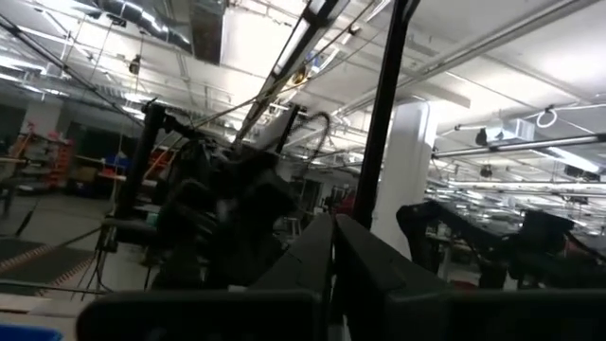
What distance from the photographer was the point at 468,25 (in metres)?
2.092

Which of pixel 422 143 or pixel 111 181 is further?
pixel 111 181

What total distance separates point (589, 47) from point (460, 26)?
101.7cm

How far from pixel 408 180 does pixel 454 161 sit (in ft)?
6.227

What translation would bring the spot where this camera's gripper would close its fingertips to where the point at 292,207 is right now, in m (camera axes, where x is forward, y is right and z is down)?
(0.262, -0.027, 0.023)

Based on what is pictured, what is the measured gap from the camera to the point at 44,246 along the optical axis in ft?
10.598

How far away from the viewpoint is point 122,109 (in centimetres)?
471.1

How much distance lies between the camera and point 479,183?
4.491m

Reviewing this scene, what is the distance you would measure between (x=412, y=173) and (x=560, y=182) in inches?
109.23

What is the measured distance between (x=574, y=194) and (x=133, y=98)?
6.600 meters

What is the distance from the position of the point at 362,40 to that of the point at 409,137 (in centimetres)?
129.9

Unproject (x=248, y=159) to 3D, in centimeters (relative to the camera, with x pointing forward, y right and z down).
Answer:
(40.7, -7.6, -1.8)

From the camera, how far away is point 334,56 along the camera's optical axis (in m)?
2.501

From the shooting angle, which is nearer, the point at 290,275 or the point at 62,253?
the point at 290,275

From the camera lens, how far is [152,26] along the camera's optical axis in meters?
2.698

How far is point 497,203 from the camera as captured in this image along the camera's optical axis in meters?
4.511

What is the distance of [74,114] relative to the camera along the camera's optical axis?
15.200 feet

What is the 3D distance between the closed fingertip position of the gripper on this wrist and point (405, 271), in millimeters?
46

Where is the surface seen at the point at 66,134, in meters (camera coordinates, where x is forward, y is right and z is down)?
(4.608, -3.631, -0.598)

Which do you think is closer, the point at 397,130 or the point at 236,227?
the point at 236,227

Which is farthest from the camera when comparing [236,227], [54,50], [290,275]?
[54,50]

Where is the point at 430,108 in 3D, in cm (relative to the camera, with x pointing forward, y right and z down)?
(319.9, 130.4, -68.0)

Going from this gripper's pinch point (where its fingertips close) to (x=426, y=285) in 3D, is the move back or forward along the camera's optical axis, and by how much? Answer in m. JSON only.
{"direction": "back", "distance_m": 0.051}

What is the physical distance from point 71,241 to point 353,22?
385.6 cm

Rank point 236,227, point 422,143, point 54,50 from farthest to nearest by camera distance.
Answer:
point 54,50, point 422,143, point 236,227

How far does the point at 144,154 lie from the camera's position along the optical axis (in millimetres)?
989

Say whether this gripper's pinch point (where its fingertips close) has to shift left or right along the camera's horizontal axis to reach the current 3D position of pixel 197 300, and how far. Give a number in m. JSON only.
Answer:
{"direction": "left", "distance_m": 0.022}
